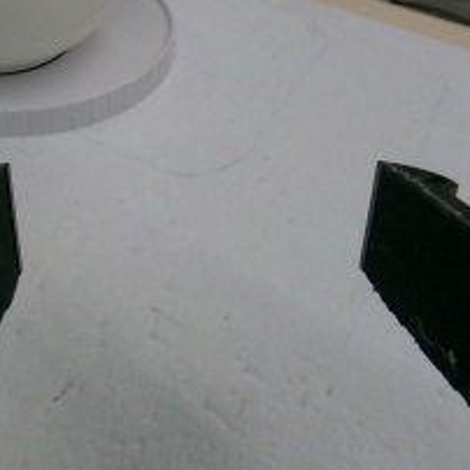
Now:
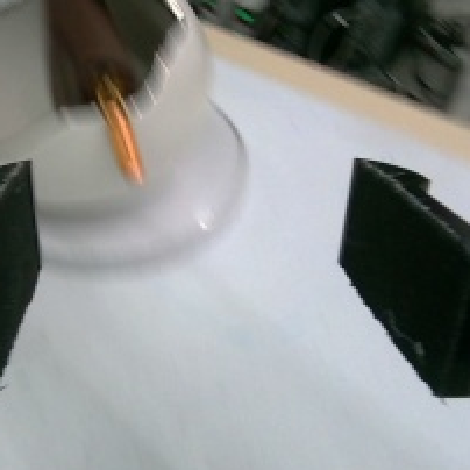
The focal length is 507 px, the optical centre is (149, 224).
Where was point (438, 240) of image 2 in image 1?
on the gripper
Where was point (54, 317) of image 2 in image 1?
out of view
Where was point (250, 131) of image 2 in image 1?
[178, 7]
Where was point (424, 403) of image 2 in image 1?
hidden
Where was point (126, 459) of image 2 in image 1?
[91, 290]
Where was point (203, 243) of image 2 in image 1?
[144, 101]
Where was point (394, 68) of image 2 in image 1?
out of view
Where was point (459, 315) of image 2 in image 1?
on the gripper
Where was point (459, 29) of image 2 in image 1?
out of view
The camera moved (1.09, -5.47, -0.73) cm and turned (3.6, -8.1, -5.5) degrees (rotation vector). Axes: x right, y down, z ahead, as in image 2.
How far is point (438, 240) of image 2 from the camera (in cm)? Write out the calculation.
Same point in image 1: it moves with the camera, so can't triangulate
Estimated depth ≈ 8.2 cm
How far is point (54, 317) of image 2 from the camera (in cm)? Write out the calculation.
Same point in image 1: out of view, so can't triangulate
Estimated depth ≈ 23.5 cm
